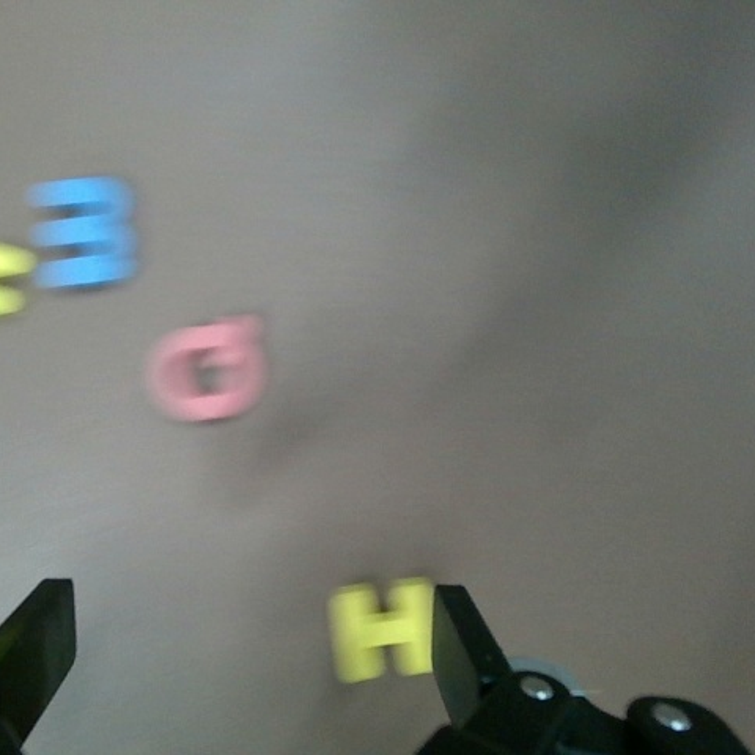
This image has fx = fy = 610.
Distance and direction, both horizontal and vertical, from the gripper's aim to the pink letter at (222, 346)?
(A) left 1.4 centimeters / up 7.1 centimeters
(B) left 1.4 centimeters / down 7.1 centimeters
Answer: A
Give me the depth of the pink letter at (222, 346).
(A) 41.6 centimeters
(B) 20.9 centimeters
Answer: B
